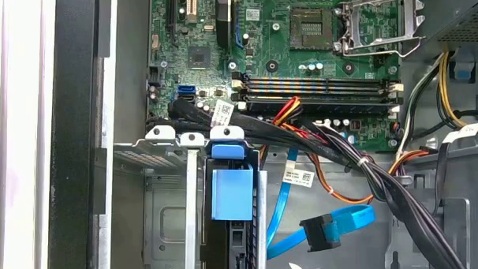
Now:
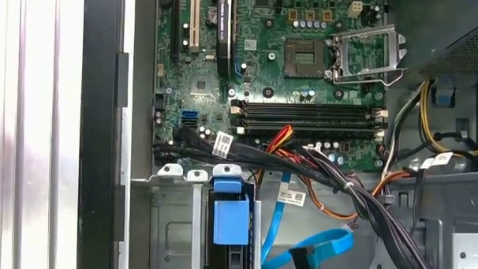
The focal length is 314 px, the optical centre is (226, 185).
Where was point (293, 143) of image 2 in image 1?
[300, 119]
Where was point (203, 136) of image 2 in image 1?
[201, 110]
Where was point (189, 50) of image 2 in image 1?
[186, 19]
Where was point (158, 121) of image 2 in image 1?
[153, 96]
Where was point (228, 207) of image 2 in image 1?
[228, 175]
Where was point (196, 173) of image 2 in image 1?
[191, 137]
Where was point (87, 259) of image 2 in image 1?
[61, 234]
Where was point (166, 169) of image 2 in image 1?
[156, 131]
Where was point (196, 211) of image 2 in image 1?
[190, 180]
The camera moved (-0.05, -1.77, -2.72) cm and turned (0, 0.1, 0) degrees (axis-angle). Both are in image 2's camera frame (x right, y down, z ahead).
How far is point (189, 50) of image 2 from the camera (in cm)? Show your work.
Match in image 1: (186, 19)
Lens distortion: small
Corrected for the turn = (186, 19) rotated by (0, -0.1, 0) degrees = (185, 19)
Shift in y = 19 - 50 = -31 px
Pixels from centre = 19 - 185 = -166 px
Depth = (focal length × move down - pixels from centre × move ahead) / shift = (314 × (-1.77) - (-166) × (-2.72)) / (-31) = (-555.78 - 451.52) / (-31) = -1007.3 / (-31) = 32.5 cm
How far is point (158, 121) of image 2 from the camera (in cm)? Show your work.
Match in image 1: (153, 96)
Lens distortion: small
Corrected for the turn = (153, 96) rotated by (0, -0.1, 0) degrees = (152, 96)
Shift in y = 96 - 121 = -25 px
Pixels from centre = 96 - 185 = -89 px
Depth = (focal length × move down - pixels from centre × move ahead) / shift = (314 × (-1.77) - (-89) × (-2.72)) / (-25) = (-555.78 - 242.08) / (-25) = -797.86 / (-25) = 31.9 cm
